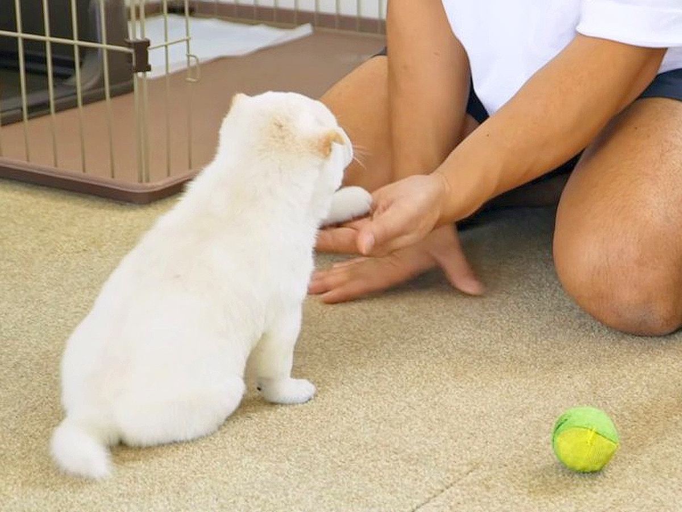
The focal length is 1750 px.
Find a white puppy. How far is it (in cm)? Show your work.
Position in the image: (209, 289)
Endpoints: (84, 474), (327, 108)
Size in the image = sqrt((327 - 84)**2 + (474 - 108)**2) = 439 px
Real size ~ 37.0 cm
Depth = focal length * real size / size in the image = 1750 * 37.0 / 439 = 147.5 cm
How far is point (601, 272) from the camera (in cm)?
171.1
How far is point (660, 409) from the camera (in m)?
1.57
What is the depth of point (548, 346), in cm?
170.5
